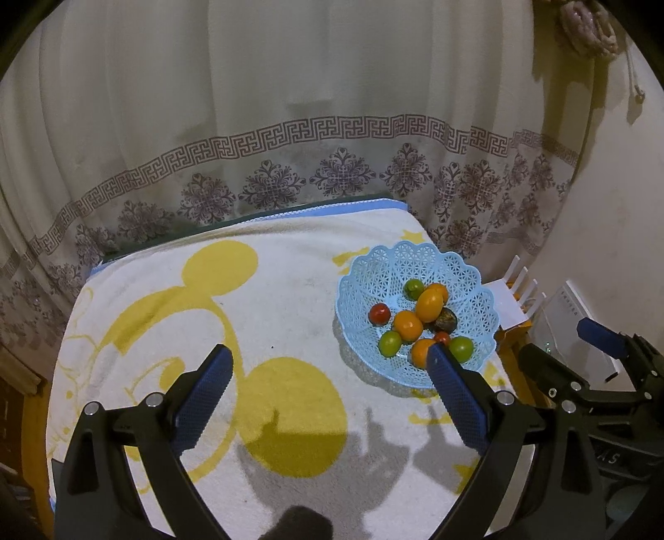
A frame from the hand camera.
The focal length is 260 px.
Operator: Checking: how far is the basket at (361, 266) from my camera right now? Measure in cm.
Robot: 34.9 cm
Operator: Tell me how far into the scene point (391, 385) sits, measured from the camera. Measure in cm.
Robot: 28.0 cm
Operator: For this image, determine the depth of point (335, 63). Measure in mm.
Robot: 342 mm
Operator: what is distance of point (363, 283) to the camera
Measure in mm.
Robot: 352 mm
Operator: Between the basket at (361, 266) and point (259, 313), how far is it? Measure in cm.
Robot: 16.3 cm
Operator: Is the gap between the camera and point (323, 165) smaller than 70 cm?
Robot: Yes
